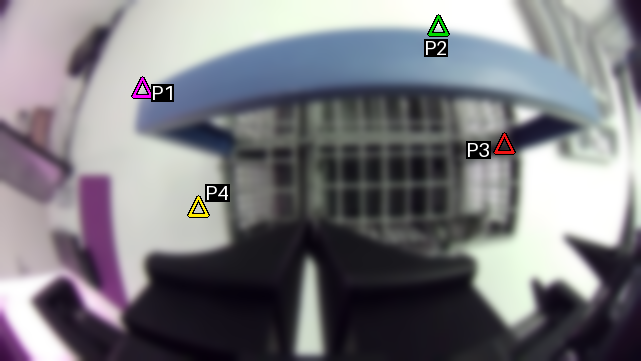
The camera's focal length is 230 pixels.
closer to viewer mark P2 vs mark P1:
Mark P2.
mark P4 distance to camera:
0.295 m.
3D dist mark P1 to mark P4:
0.287 m.
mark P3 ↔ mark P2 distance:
0.236 m.
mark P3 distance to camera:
0.115 m.
